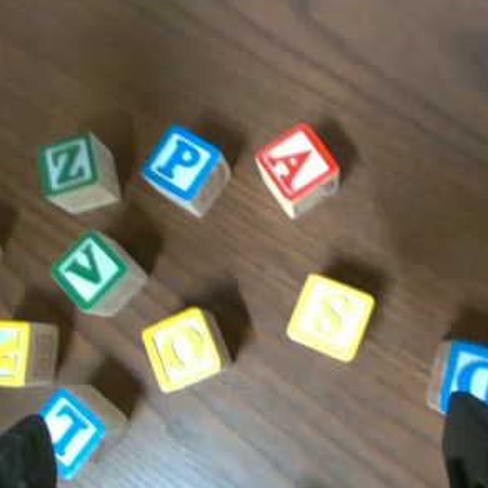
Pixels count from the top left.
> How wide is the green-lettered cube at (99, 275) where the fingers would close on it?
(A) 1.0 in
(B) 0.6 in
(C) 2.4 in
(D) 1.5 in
D
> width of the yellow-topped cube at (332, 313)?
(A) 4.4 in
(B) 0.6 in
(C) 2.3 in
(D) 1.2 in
D
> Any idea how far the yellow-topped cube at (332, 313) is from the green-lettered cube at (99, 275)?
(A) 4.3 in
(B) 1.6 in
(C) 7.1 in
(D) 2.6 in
A
